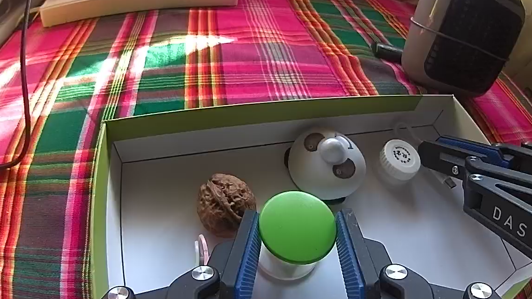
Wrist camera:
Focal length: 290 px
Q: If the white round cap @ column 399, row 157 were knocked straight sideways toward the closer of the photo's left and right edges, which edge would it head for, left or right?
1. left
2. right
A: 2. right
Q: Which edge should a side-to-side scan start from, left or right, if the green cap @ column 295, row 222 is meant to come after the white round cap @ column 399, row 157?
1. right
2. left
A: 1. right
